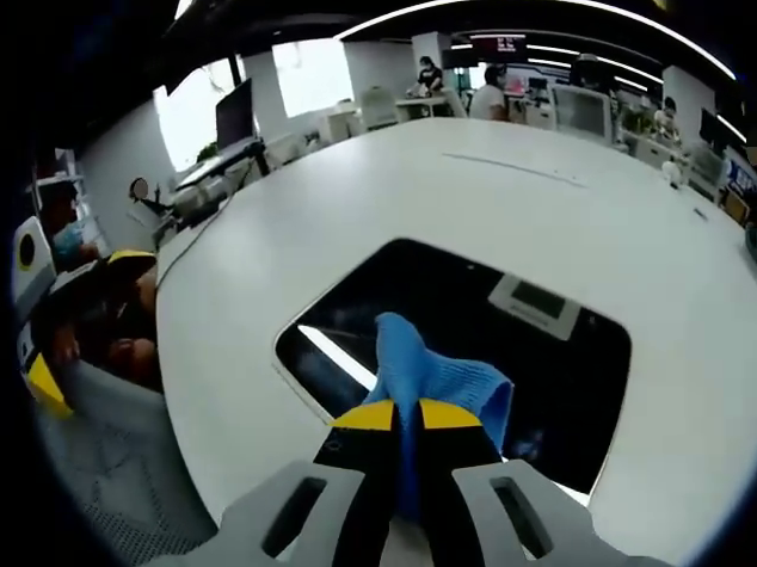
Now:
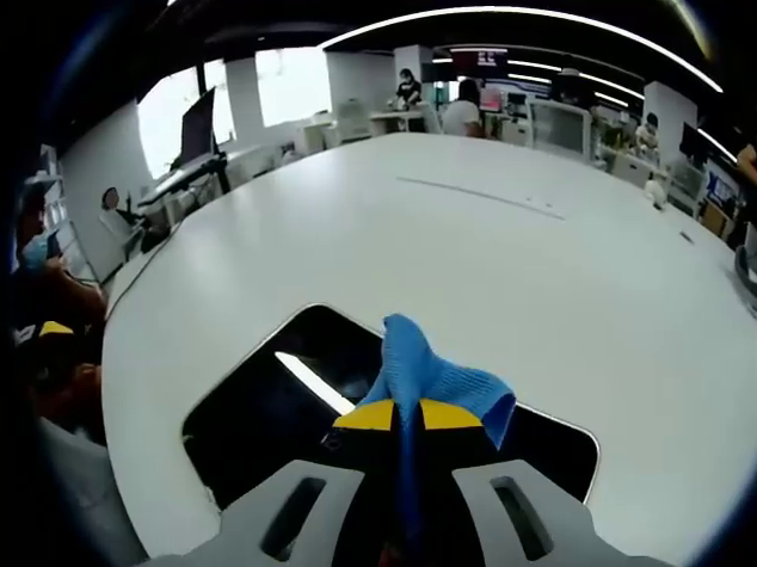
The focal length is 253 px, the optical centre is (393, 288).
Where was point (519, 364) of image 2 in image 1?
[561, 278]
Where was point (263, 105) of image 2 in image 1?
[284, 97]
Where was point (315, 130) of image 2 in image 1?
[340, 118]
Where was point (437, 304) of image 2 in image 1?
[493, 239]
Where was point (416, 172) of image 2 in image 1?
[455, 150]
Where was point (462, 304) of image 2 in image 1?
[512, 240]
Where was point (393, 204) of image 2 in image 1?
[442, 174]
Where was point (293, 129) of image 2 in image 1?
[317, 118]
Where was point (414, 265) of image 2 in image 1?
[470, 215]
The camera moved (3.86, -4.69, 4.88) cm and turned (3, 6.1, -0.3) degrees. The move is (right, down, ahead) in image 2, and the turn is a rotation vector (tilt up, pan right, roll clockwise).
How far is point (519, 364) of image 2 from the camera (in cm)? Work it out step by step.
Match in image 1: (561, 278)
Lens distortion: too large to triangulate
Depth by eye ≈ 14.4 cm
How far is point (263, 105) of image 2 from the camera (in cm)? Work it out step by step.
Match in image 1: (284, 97)
Lens distortion: too large to triangulate
Depth by eye ≈ 339.0 cm
